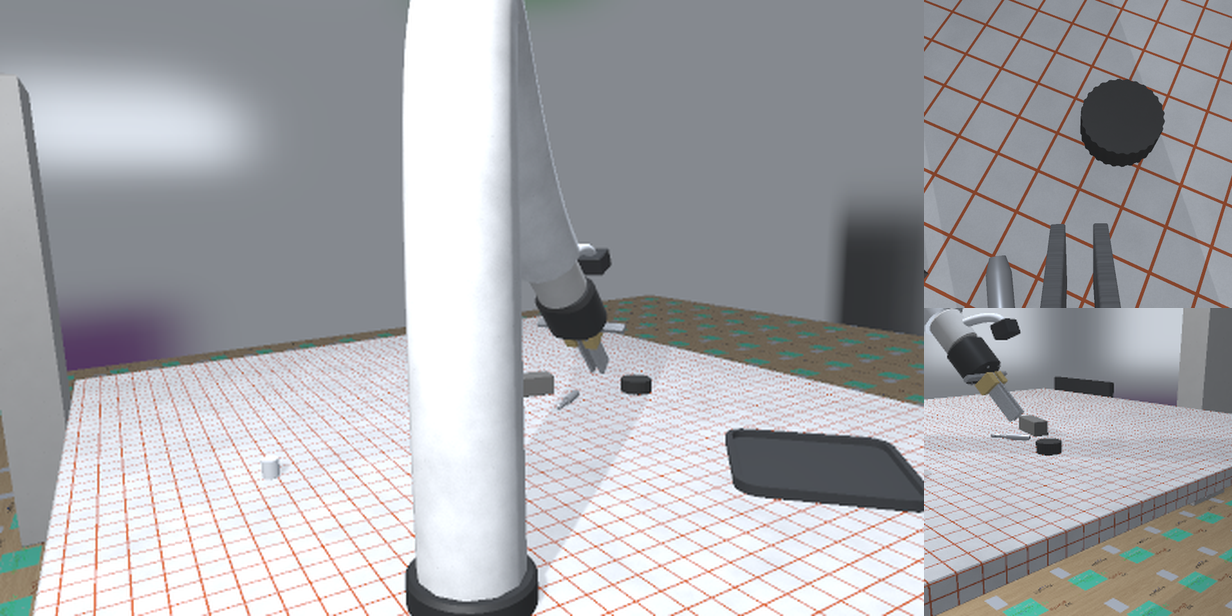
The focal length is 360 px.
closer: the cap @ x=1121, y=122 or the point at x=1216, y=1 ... The cap @ x=1121, y=122.
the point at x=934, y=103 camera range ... 0.192 metres.
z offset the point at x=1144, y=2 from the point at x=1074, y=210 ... 0.046 metres.
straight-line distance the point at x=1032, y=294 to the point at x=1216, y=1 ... 0.198 metres.
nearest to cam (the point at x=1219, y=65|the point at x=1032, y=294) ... The point at x=1032, y=294.
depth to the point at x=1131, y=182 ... 0.178 metres.
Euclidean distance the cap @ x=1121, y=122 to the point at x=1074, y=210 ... 0.048 metres.
